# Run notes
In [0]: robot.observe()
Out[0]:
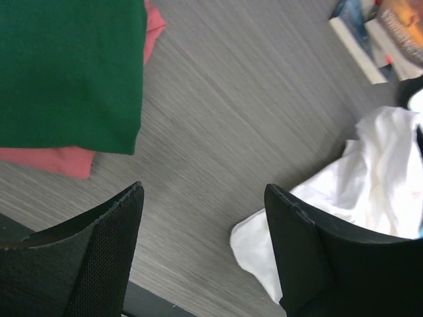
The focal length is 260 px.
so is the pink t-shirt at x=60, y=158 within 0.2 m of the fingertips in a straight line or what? Yes.
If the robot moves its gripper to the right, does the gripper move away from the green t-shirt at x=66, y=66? Yes.
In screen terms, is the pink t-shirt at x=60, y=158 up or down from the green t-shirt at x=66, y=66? Down.
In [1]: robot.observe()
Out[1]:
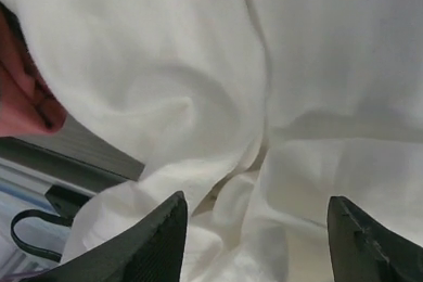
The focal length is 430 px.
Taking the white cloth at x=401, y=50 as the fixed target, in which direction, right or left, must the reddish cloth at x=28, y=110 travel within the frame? Right.
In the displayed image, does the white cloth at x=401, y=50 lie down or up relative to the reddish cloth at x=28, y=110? Up.
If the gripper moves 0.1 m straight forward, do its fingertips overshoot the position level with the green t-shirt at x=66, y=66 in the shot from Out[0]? Yes.
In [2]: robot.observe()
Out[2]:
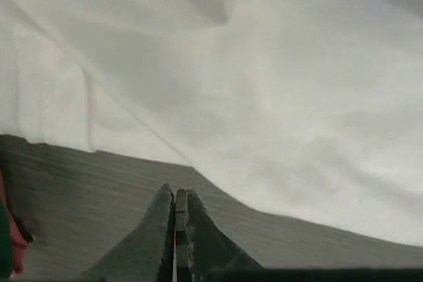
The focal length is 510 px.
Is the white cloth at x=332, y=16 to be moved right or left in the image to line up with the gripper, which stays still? Left.
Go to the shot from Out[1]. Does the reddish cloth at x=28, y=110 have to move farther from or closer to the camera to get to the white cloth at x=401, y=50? Closer.
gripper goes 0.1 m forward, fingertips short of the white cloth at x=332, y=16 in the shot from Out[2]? No.
